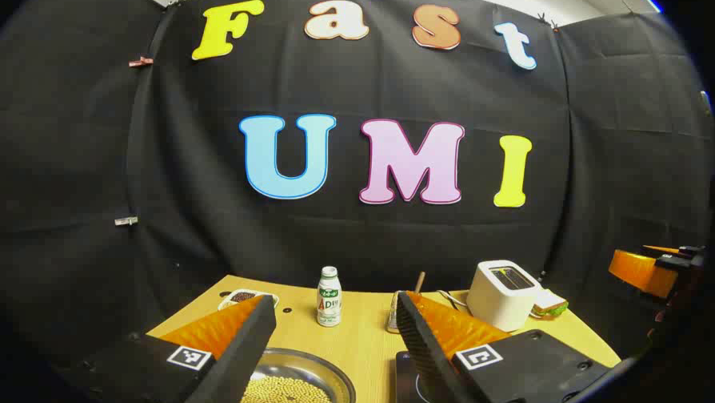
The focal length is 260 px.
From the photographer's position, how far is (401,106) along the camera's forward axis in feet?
2.651

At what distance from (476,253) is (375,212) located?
0.425 m

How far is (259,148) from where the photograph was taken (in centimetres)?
80.1

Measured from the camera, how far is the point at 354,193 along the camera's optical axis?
856 millimetres

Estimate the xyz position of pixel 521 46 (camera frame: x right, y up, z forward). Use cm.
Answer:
(71.7, 69.5, 71.3)

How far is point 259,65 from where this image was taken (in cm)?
75.0

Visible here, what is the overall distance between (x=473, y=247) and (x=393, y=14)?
104.9 centimetres

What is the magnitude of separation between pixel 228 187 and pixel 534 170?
3.795ft

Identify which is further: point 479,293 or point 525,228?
point 525,228

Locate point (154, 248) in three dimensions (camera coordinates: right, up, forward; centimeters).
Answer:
(-81.2, -24.5, 78.7)

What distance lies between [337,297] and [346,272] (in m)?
0.294

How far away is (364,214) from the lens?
0.872 metres

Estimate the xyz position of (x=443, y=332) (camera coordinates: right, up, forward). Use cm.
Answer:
(4.4, -7.4, 10.7)

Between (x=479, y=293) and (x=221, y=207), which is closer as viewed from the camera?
(x=479, y=293)

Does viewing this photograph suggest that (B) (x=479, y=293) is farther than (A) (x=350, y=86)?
No

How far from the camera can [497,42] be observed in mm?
733

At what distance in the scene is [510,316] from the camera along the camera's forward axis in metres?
0.470

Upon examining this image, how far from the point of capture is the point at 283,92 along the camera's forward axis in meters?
0.777

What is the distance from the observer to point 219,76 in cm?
74.4

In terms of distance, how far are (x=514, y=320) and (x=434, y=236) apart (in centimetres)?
45.8

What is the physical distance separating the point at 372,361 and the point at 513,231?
2.426 ft
